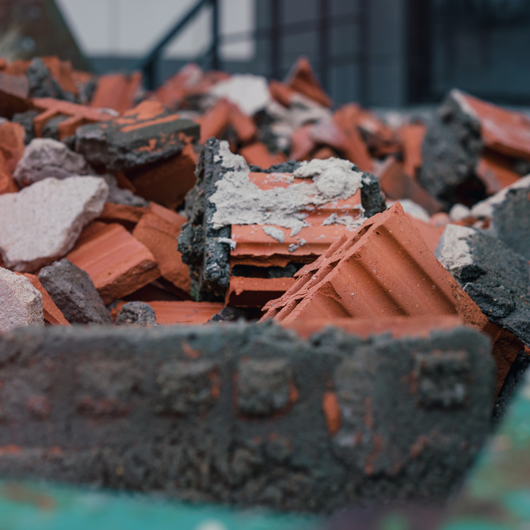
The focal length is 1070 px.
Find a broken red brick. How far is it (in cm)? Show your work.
Position in the image: (376, 278)
Endpoints: (265, 307), (449, 275)
Span in pixels = √((449 − 265)² + (307 − 275)²) = 187 px
True span ≈ 15.3 cm
Depth = focal length × true span / span in pixels = 1070 × 15.3 / 187 = 87.5 cm
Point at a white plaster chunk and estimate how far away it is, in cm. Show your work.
Position in the image: (279, 199)
Endpoints: (210, 201), (362, 182)
Span in pixels = √((362 − 210)² + (201 − 182)²) = 153 px
True span ≈ 14.2 cm
Depth = focal length × true span / span in pixels = 1070 × 14.2 / 153 = 99.3 cm
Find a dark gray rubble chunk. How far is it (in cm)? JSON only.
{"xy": [505, 284], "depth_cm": 96.3}
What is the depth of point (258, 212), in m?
0.99
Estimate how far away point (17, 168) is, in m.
1.16
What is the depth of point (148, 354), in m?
0.66
